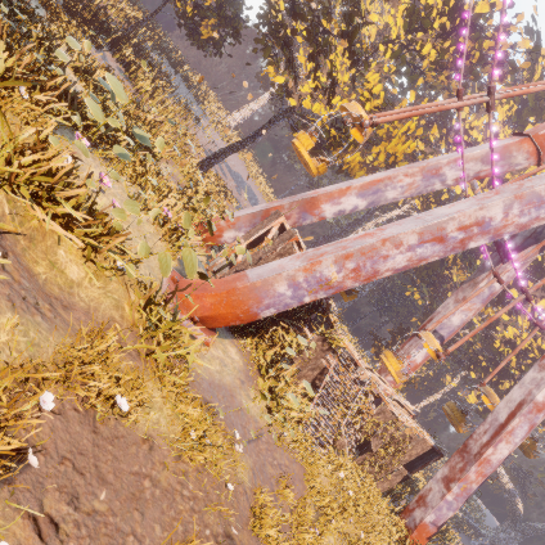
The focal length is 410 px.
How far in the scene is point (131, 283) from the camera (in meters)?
9.44

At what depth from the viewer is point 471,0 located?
1559 cm

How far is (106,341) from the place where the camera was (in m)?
6.55

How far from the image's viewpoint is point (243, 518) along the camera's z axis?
764cm

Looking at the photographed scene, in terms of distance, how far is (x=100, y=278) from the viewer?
871cm

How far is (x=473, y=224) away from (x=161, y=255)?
391 inches

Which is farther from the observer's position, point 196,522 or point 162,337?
point 162,337

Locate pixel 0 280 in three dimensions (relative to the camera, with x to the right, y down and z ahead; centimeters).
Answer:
(-365, 13, 555)

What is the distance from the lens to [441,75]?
25002 mm

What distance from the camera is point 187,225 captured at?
795 cm

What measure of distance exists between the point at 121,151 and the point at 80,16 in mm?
20354

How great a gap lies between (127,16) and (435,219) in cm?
3315

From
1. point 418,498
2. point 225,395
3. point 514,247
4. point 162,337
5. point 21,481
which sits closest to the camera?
point 21,481

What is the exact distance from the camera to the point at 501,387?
42094 millimetres

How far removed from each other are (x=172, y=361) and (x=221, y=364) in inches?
158

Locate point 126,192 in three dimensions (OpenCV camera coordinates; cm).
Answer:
(-474, -256, 1361)

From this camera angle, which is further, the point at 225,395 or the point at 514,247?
the point at 514,247

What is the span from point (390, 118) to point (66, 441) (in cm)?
1378

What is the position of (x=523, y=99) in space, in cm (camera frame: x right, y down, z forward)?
(2674, -1822, 4505)

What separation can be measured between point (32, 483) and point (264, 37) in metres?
29.8

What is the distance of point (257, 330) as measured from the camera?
15.8 m

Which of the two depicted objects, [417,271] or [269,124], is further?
[417,271]

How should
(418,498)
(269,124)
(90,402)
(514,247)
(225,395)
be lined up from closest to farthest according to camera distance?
(90,402), (225,395), (418,498), (514,247), (269,124)
